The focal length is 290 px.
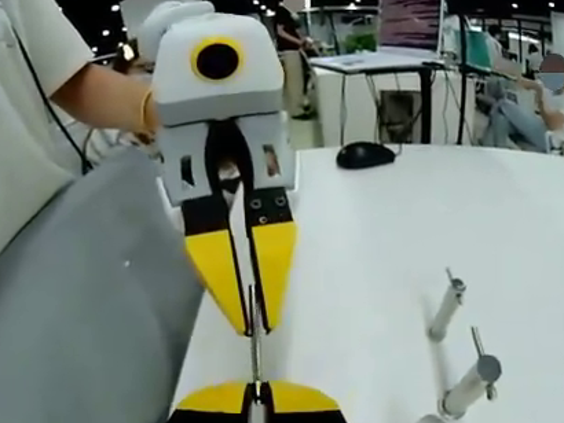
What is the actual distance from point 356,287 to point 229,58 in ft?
0.746

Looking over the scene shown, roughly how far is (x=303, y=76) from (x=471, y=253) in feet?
11.465

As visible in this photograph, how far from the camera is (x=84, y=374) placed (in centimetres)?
17.2

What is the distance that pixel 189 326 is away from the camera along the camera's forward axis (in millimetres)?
284

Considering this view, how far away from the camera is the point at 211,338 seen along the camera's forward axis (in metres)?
0.238

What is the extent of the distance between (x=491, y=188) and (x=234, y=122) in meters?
0.445

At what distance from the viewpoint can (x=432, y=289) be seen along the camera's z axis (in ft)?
0.836

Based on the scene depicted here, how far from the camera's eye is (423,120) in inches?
32.28

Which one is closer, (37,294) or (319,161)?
(37,294)

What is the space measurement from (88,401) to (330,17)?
552.7cm

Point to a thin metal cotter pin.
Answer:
(253, 350)

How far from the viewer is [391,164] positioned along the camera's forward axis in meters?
0.496

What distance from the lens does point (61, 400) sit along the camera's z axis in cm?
14.3

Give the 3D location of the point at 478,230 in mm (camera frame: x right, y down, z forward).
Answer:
(258, 14, 319)

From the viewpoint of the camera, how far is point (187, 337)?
0.277 metres

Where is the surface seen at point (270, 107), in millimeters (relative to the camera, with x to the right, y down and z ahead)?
(-6, -66, 175)

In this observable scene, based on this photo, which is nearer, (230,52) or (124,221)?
(230,52)

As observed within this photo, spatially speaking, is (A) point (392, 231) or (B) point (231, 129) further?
(A) point (392, 231)
